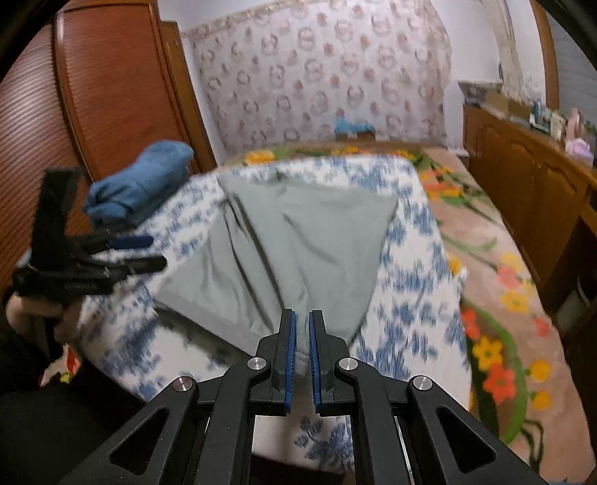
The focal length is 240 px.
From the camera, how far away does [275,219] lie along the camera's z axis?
278 millimetres

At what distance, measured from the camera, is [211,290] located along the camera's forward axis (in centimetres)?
22.6

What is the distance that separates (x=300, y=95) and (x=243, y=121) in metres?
0.627

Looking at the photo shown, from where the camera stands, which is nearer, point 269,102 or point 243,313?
point 243,313

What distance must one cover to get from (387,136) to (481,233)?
161.5 cm

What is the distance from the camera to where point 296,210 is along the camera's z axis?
1.011 feet

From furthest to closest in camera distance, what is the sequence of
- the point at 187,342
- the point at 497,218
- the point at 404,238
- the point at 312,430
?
the point at 497,218 → the point at 404,238 → the point at 187,342 → the point at 312,430

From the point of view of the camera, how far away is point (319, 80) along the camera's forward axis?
175.8 centimetres

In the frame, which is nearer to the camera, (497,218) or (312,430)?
(312,430)

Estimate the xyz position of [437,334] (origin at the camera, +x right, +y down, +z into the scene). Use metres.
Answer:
(0.121, 0.079, 0.174)

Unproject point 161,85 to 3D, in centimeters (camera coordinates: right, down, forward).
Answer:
(-80.6, -94.3, 103.2)

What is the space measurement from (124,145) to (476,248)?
1.480 m

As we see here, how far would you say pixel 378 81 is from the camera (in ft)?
5.373

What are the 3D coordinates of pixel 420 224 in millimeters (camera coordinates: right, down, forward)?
(164, -26, 295)

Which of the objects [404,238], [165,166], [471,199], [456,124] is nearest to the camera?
[404,238]

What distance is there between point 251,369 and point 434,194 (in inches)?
38.02

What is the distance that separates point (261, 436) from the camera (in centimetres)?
13.4

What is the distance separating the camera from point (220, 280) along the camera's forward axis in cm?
23.4

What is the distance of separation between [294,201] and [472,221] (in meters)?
0.672

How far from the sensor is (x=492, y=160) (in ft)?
4.092

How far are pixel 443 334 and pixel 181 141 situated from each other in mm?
1556

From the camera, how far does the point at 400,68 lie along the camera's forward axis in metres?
1.498

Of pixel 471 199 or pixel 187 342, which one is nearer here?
pixel 187 342
